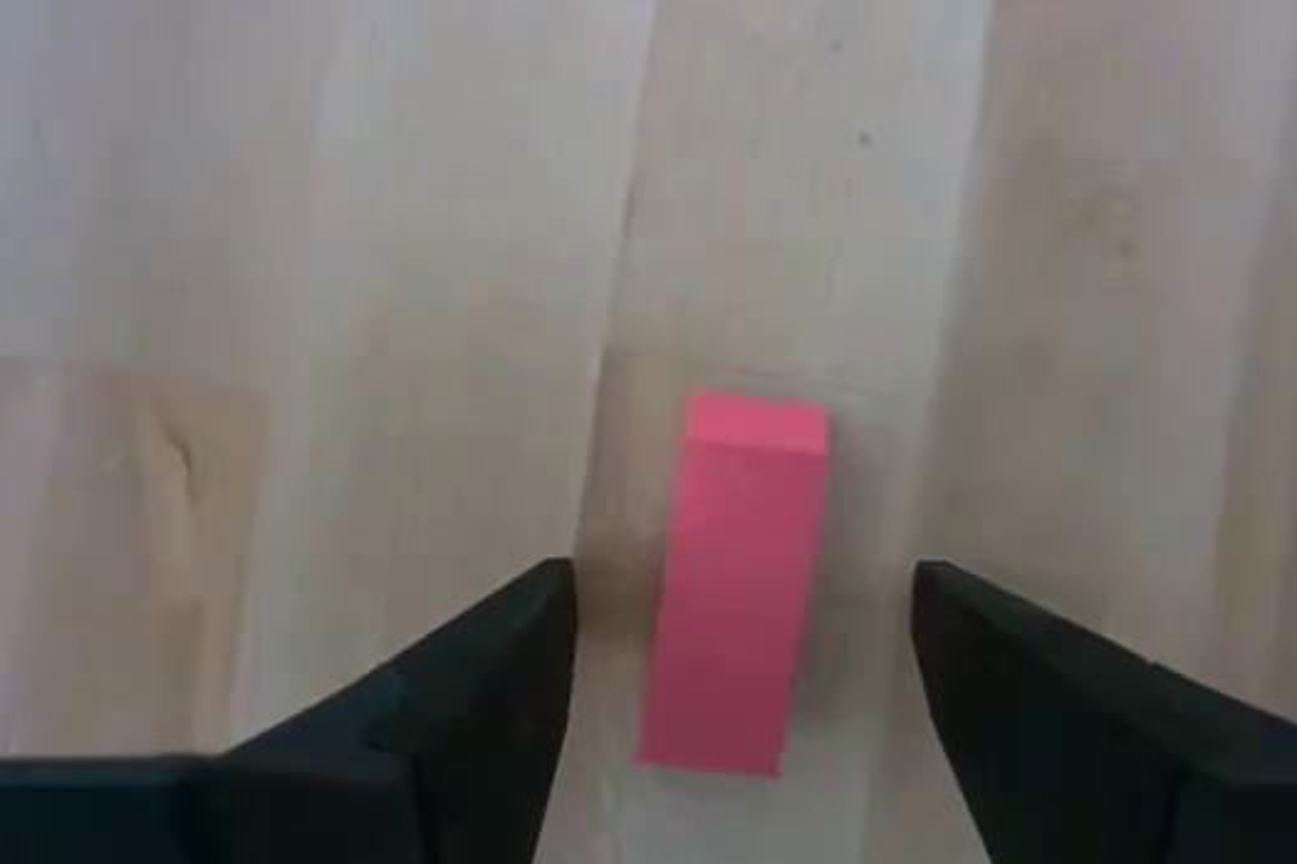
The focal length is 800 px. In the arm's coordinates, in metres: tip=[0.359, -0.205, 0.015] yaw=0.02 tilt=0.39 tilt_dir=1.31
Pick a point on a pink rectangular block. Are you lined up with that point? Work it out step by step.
Pink rectangular block: at (733, 590)
Spot straight below the gripper: (746, 594)
Gap right in the image ≈ -0.003 m
Gap up in the image ≈ 0.002 m
Image right, in the arm's axes = (cos(yaw), sin(yaw)) = (cos(0.02), sin(0.02)) = (1.000, 0.020)
Image up, in the arm's axes = (-sin(yaw), cos(yaw)) = (-0.020, 1.000)
Move = gap right × image right + gap up × image up = -0.003 × (1.000, 0.020) + 0.002 × (-0.020, 1.000) = (-0.003, 0.002) m
Target = tip + move = (0.359, -0.205) + (-0.003, 0.002) = (0.356, -0.203) m
Length of the move = √((-0.003)² + 0.002²) = 0.004 m
Lined up (within 0.02 m)? 0.004 < 0.02, so yes
